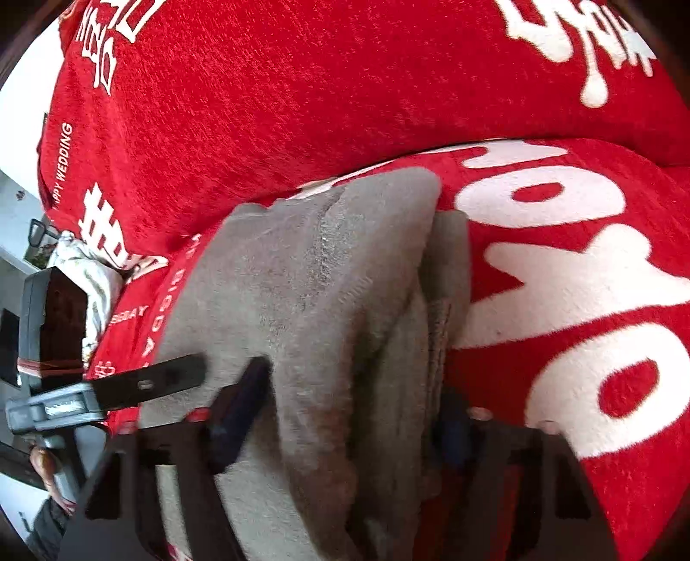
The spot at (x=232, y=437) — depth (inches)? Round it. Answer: 3
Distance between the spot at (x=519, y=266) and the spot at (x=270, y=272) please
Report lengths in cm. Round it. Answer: 14
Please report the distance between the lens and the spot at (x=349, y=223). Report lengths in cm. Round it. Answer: 14
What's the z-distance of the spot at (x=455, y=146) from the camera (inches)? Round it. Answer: 8
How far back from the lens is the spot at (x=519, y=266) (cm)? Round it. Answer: 12
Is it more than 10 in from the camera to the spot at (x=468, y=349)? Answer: no
